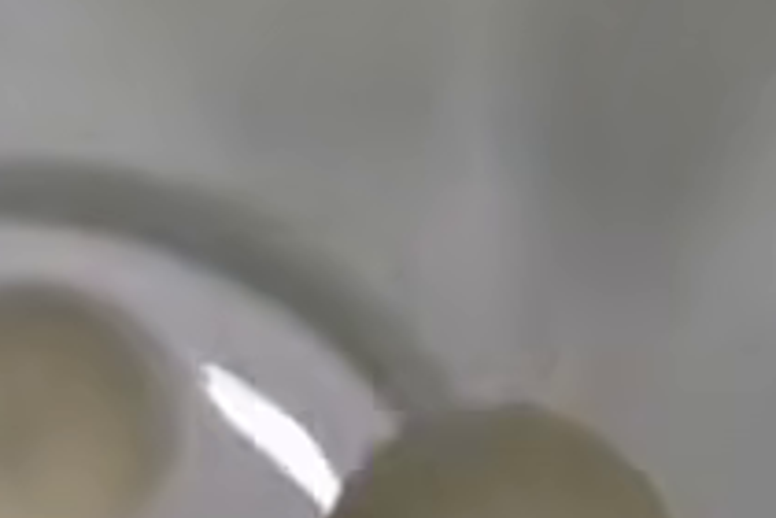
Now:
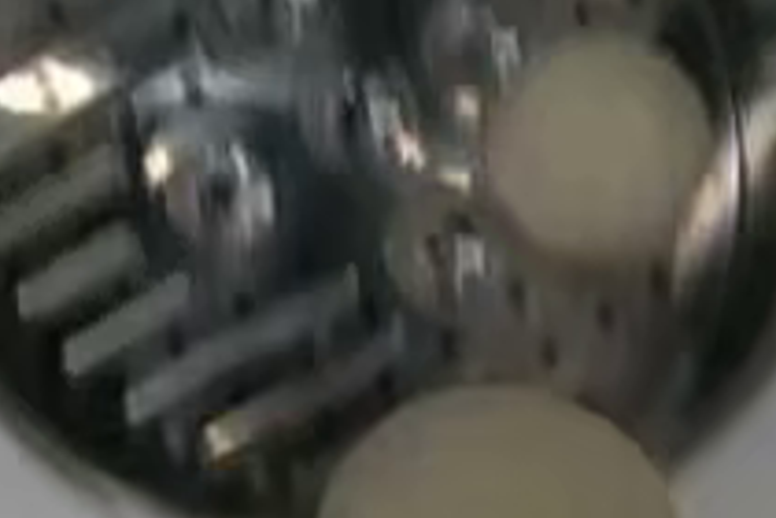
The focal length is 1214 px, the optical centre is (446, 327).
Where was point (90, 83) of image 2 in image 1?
out of view
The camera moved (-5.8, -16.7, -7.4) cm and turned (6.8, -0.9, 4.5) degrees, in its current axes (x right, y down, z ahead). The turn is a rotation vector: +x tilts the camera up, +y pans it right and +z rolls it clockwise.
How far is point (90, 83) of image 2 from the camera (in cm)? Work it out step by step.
Match in image 1: out of view, so can't triangulate
Depth by eye ≈ 38.6 cm
